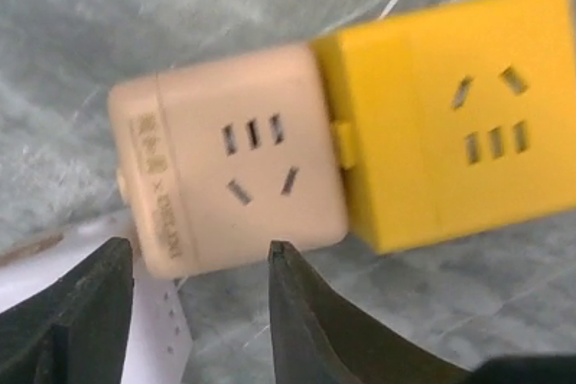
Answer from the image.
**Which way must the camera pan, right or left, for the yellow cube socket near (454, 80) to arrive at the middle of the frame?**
right

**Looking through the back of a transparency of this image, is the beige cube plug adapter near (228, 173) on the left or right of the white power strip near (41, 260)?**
left

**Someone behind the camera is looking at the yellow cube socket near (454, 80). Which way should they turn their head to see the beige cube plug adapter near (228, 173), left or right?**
left

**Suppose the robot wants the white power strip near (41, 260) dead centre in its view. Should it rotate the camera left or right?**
left

